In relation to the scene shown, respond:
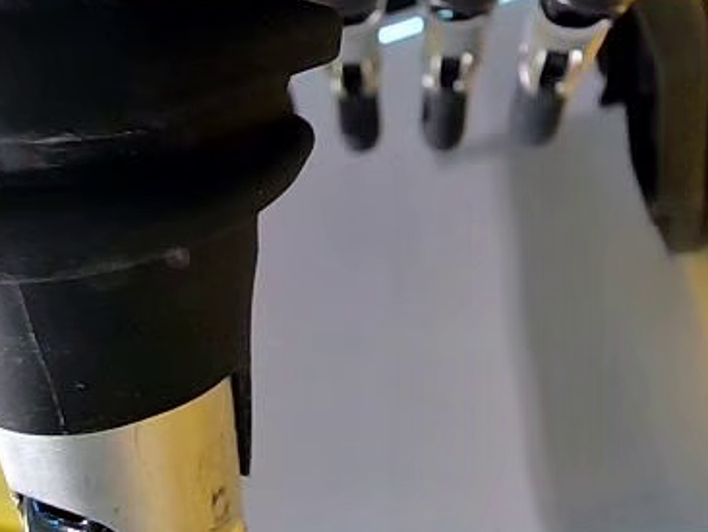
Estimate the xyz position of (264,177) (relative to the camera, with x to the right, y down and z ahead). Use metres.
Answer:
(-0.010, -0.010, 0.067)

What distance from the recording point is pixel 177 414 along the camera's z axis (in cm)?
7.8

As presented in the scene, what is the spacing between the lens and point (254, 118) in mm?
65

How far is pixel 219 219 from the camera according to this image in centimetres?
6.4

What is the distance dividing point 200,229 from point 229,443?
3.9cm

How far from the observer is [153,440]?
0.256ft

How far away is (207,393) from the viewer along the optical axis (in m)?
0.080

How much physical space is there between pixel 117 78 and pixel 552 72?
138 mm

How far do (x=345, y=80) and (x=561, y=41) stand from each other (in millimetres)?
58

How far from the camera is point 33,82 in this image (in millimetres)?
49

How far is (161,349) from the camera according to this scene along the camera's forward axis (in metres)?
0.073

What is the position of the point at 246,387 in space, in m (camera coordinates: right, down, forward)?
(-0.016, 0.018, 0.089)

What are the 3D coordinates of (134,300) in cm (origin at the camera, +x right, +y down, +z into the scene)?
(-2.5, 0.4, 6.8)

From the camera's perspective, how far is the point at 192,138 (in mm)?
61

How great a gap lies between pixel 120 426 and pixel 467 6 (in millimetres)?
104

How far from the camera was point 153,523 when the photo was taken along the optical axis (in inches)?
3.34
